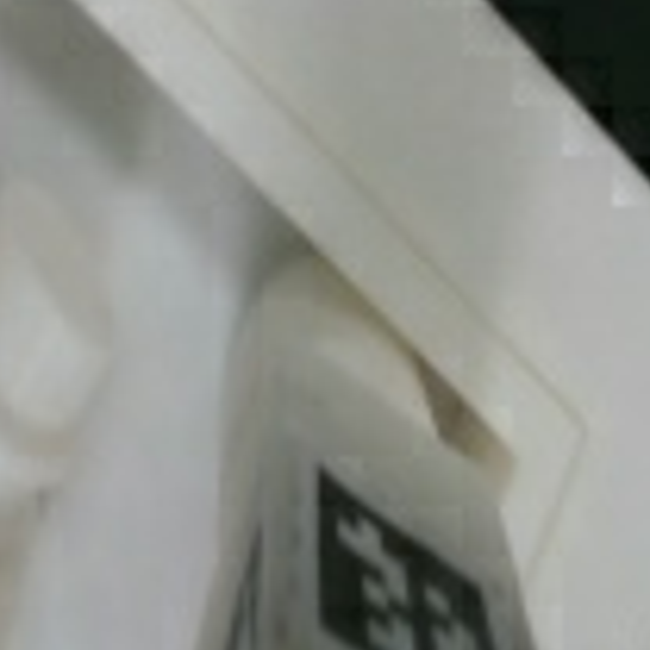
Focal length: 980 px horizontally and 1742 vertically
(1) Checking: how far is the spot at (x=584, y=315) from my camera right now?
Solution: ~5.3 in.
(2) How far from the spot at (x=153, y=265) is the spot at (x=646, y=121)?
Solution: ~3.2 in.
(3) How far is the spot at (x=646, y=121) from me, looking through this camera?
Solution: ~6.3 in.
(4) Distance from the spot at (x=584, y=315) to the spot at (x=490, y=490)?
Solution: ~0.8 in.
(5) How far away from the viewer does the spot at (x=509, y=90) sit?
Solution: ~5.1 in.
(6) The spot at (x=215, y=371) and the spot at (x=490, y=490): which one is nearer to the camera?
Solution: The spot at (x=490, y=490).
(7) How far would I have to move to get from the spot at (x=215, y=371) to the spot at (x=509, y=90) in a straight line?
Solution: ~2.2 in.
